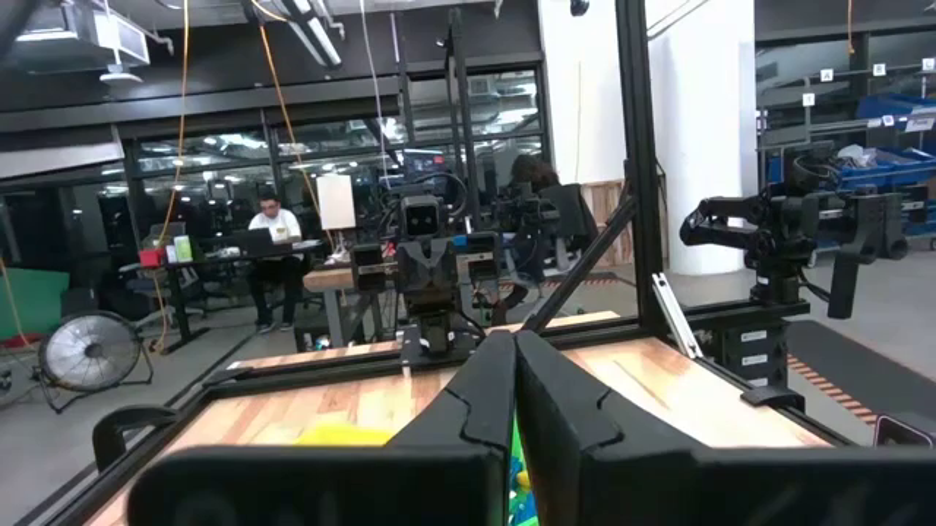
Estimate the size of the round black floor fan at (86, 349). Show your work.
Actual size ≈ 52.5 cm
Endpoints: (61, 324), (119, 382)
Size in pixels = √((119 − 61)² + (382 − 324)²) = 82 px
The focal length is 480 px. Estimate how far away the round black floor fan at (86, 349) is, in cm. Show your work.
Distance from the camera = focal length × actual size / size in pixels = 480 × 52.5 / 82 = 307.3 cm
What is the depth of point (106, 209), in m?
4.121
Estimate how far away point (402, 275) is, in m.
0.585
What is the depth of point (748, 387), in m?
0.574
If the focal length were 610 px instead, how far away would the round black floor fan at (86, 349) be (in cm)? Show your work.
Distance from the camera = focal length × actual size / size in pixels = 610 × 52.5 / 82 = 390.5 cm
